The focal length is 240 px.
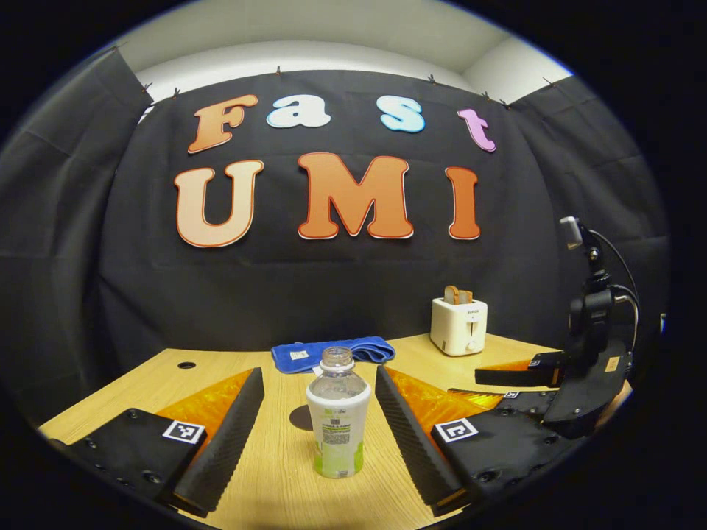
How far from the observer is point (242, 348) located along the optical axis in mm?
636

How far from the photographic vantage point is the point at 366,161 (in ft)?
2.28

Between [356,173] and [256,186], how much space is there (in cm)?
30.8

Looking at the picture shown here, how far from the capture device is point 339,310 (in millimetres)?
704

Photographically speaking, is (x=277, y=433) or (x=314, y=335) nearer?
(x=277, y=433)

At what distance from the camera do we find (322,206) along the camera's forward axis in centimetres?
64.9

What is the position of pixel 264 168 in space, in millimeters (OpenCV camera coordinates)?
(-263, -341, 628)

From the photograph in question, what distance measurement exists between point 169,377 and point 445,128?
1.33 metres

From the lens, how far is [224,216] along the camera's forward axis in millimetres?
594

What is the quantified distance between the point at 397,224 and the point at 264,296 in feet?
1.54

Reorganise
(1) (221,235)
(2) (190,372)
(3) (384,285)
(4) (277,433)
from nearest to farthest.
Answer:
1. (4) (277,433)
2. (2) (190,372)
3. (1) (221,235)
4. (3) (384,285)

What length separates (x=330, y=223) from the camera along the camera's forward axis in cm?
65.8

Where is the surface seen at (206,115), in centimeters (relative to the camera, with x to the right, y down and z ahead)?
(-54.1, -68.4, 61.1)

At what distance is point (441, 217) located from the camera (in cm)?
75.9

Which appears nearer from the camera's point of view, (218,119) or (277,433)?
(277,433)

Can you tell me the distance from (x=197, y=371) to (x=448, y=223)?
0.92 m

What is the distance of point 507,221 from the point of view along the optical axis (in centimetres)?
86.1
